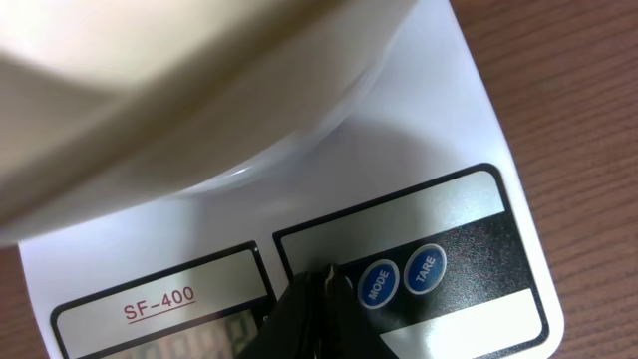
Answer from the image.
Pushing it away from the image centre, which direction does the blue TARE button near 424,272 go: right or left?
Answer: right
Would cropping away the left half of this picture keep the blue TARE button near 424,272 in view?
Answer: yes
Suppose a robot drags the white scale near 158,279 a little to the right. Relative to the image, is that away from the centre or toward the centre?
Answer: toward the centre
